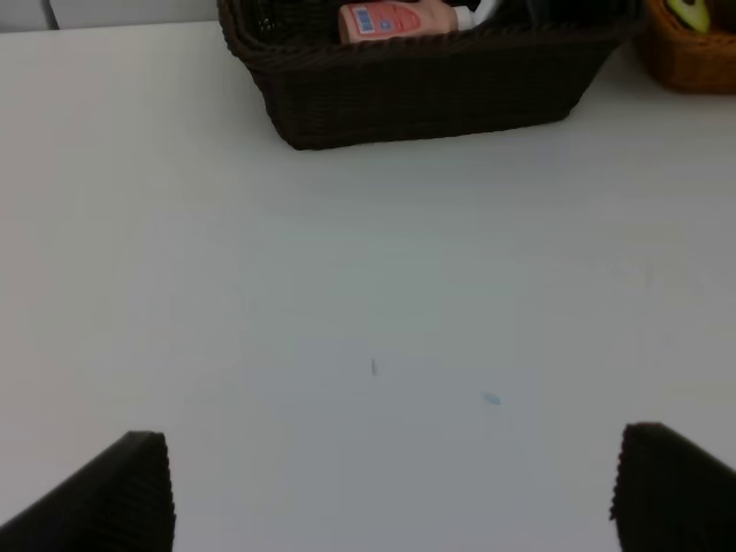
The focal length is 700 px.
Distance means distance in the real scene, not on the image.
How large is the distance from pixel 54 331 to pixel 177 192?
134mm

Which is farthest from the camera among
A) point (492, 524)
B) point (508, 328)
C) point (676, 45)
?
point (676, 45)

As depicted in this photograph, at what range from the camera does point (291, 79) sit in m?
0.470

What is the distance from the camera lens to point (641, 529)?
0.113m

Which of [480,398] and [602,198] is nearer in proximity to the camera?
[480,398]

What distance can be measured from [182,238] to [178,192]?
0.045 m

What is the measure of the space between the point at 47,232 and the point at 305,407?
224mm

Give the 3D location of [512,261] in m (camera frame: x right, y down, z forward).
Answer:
(0.096, -0.013, 0.485)

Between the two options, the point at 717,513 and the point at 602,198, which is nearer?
the point at 717,513

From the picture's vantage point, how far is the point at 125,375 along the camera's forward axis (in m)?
0.418

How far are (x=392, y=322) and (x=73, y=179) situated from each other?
260 mm

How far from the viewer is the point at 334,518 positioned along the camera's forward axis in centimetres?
36.9

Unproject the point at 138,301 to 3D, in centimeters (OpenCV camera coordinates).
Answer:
(-15.2, 1.4, 45.1)

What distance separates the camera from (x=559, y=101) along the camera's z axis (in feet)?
1.798

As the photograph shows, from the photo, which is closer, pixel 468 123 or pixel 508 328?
pixel 508 328

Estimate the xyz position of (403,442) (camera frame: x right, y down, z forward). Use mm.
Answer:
(16, 92, 397)

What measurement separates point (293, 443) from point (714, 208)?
0.356m

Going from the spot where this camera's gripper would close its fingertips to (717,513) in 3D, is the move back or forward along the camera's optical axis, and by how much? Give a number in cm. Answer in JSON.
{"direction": "back", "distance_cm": 3.3}

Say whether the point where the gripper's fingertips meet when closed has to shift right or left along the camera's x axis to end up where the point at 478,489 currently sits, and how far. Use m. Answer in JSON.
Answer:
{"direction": "right", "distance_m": 0.053}

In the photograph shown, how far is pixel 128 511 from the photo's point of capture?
4.09 inches

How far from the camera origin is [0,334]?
43.1 cm

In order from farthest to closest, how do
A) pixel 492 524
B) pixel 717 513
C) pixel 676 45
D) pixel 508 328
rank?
pixel 676 45
pixel 508 328
pixel 492 524
pixel 717 513

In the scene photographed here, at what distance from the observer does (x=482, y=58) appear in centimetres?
48.5

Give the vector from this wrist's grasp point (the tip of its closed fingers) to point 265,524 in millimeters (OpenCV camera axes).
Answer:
(-60, 97, 242)

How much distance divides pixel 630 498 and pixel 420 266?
0.366 metres

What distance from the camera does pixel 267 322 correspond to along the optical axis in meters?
0.445

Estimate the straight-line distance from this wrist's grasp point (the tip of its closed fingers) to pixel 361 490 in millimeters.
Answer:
268
